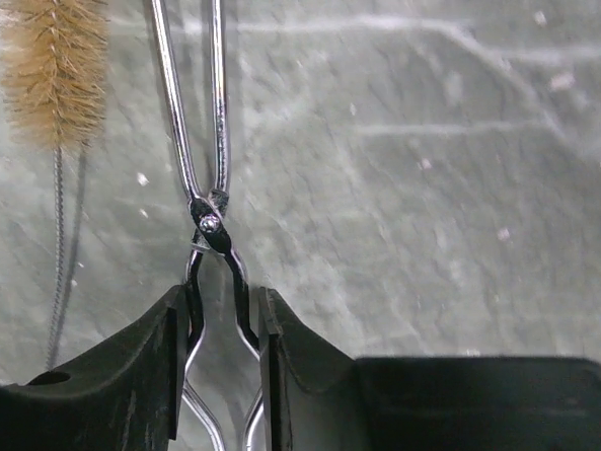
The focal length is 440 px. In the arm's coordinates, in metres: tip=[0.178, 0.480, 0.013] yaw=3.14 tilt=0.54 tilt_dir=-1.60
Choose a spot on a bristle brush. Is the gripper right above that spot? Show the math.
Bristle brush: pixel (53, 30)
Spot straight below the gripper: (225, 291)
Offset right in the picture ≈ -0.048 m
Offset up in the picture ≈ 0.082 m
Picture right, in the arm's axes = (cos(yaw), sin(yaw)) = (cos(3.14), sin(3.14)) = (-1.000, 0.002)
Picture up, in the arm's axes = (-sin(yaw), cos(yaw)) = (-0.002, -1.000)
Move = offset right · picture right + offset up · picture up = -0.048 · (-1.000, 0.002) + 0.082 · (-0.002, -1.000) = (0.048, -0.082) m
Target = tip + move = (0.178, 0.480) + (0.048, -0.082) = (0.226, 0.398) m
Length of the move = √(0.048² + (-0.082)²) = 0.095 m
Lined up (within 0.02 m)? 0.095 ≥ 0.02, so no
